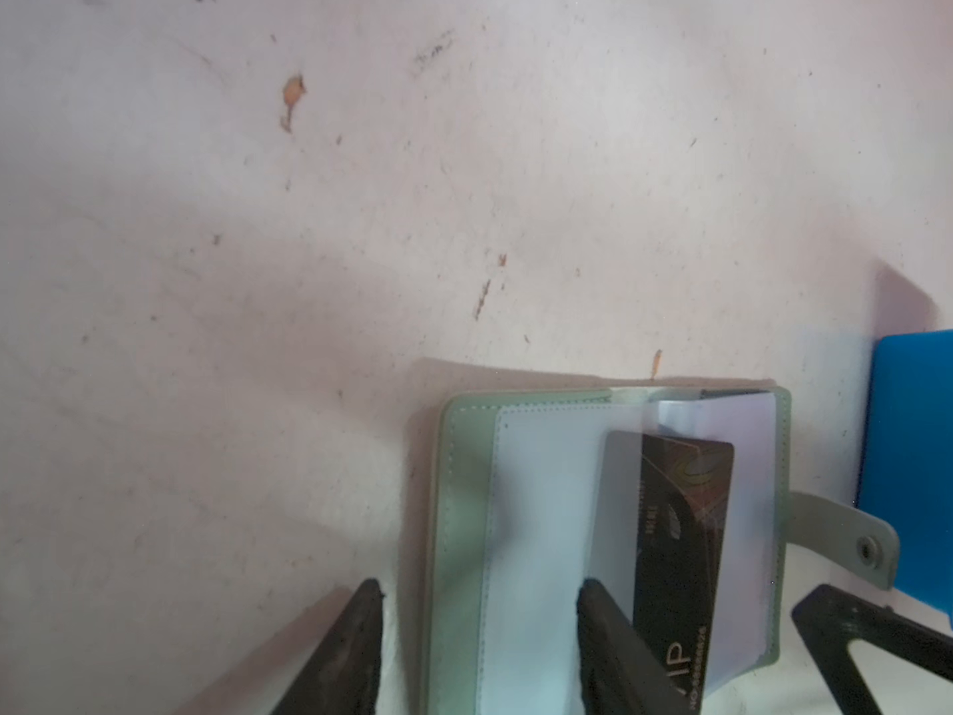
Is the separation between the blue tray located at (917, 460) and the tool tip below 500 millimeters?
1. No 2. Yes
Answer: 2
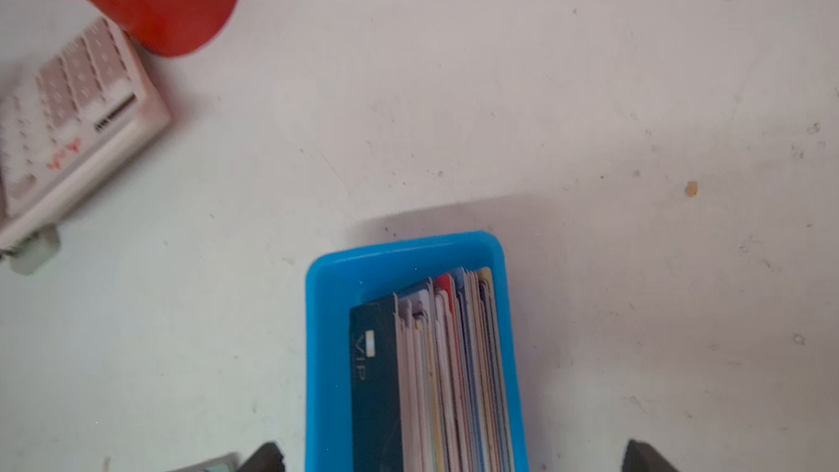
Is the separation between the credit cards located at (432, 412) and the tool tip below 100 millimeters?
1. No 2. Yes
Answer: 2
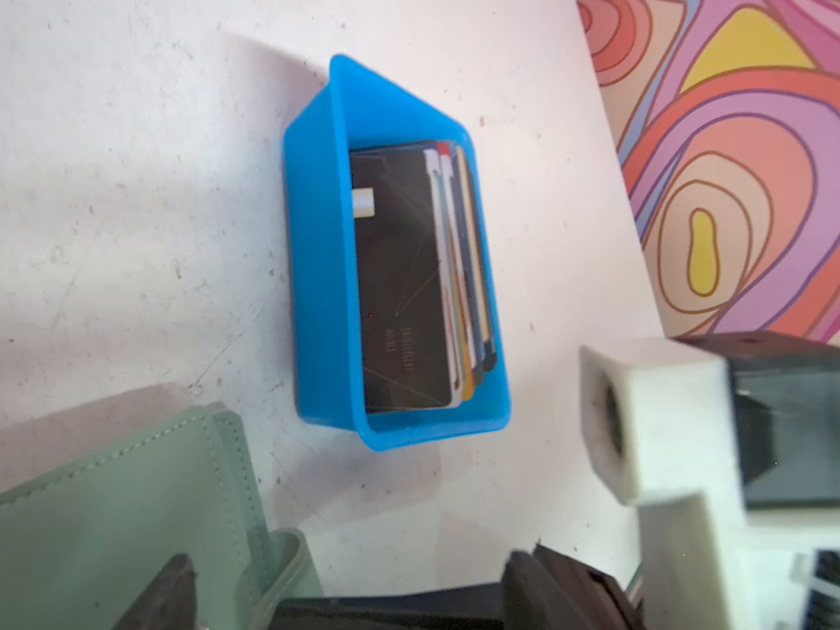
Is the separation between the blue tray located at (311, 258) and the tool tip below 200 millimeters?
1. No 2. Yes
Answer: 2
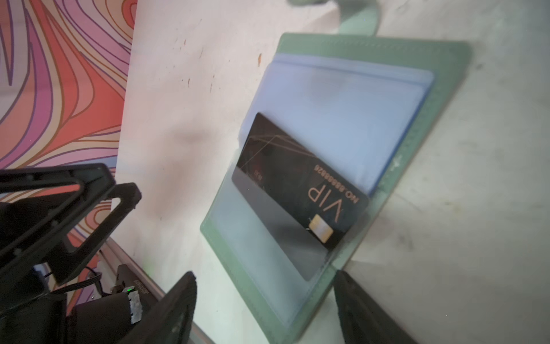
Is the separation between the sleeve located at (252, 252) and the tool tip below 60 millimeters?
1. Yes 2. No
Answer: 1
